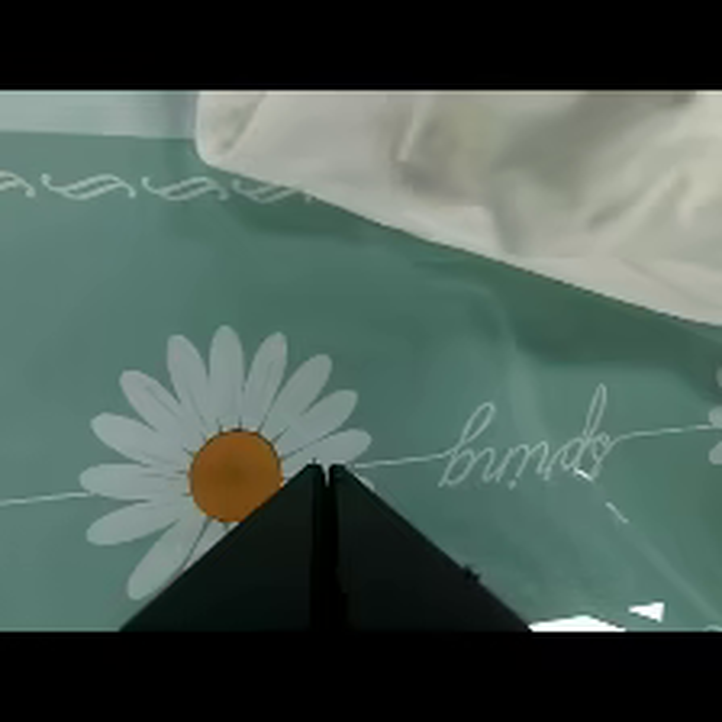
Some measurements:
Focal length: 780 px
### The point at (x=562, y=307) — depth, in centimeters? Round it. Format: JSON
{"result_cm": 37}

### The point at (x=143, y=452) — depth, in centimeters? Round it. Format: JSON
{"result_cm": 30}

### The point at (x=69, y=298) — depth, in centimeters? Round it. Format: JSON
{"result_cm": 28}

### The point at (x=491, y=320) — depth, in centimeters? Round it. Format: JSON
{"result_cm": 35}

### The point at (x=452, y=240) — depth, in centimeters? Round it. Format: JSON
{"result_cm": 34}

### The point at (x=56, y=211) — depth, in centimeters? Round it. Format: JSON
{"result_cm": 28}

